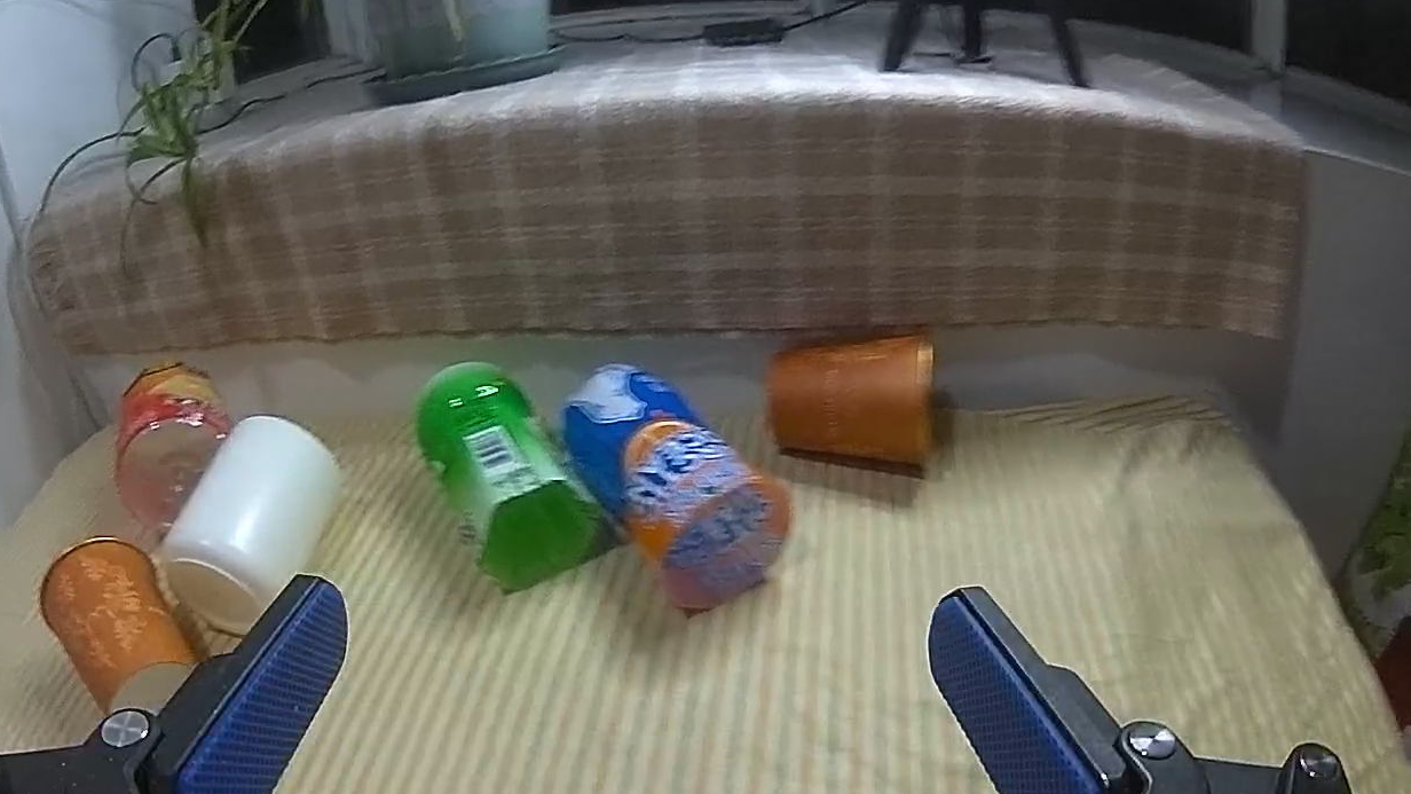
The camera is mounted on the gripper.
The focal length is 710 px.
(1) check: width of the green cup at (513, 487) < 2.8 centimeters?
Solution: Nope.
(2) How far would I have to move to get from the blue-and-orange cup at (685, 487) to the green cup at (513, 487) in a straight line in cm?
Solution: 7.5
